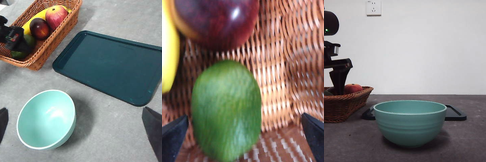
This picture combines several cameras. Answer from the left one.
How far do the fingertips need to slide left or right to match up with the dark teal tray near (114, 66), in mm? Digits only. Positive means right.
95

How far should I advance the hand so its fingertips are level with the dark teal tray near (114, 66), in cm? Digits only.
30.9

